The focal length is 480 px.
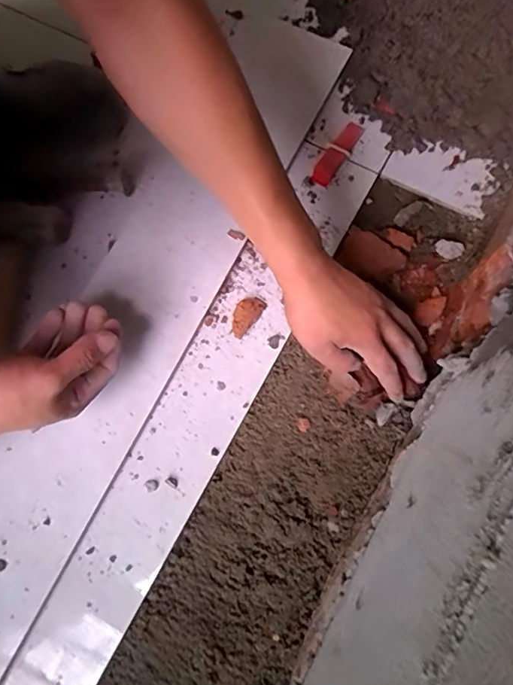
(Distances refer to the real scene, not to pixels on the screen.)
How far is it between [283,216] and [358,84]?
0.912 feet

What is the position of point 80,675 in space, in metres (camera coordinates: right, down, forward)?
(-0.158, 0.299, 0.446)

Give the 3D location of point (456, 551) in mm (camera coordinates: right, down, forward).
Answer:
(85, 88, 201)

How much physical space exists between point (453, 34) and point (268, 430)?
0.498 metres

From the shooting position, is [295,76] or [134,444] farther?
[295,76]

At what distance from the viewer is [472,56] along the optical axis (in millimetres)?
540

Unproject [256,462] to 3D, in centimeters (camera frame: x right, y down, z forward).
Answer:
(0.1, 11.8, 48.0)

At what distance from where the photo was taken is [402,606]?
23.2cm

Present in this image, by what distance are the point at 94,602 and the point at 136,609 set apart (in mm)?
40

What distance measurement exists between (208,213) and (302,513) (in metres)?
0.325

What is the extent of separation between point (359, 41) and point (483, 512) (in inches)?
22.63

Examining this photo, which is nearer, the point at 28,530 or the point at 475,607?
the point at 475,607

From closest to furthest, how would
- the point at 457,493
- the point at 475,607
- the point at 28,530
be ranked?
the point at 475,607 → the point at 457,493 → the point at 28,530

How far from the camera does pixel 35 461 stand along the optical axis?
1.592 feet

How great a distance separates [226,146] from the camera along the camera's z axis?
364 millimetres

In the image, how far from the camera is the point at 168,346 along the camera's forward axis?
498 millimetres

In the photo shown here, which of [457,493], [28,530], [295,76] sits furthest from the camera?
[295,76]

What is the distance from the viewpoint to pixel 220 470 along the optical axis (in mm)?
482

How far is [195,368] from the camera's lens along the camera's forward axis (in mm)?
503

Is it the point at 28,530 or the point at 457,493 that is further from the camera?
the point at 28,530

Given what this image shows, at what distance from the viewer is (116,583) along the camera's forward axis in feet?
1.512

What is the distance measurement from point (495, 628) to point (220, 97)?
34.5 cm

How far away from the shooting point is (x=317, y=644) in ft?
1.220
